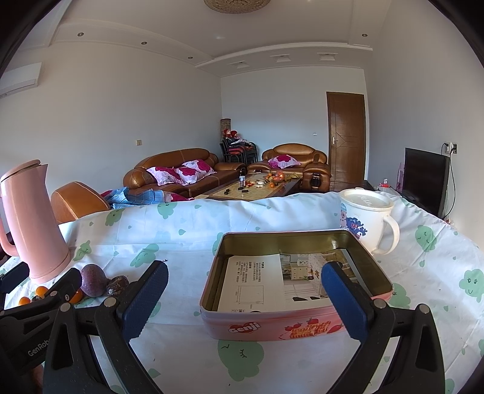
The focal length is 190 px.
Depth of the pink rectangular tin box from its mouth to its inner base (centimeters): 4.6 cm
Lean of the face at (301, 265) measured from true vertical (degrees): 88°
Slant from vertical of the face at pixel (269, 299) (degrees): 88°
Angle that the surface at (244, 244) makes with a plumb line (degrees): 7°
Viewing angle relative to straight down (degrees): 72°
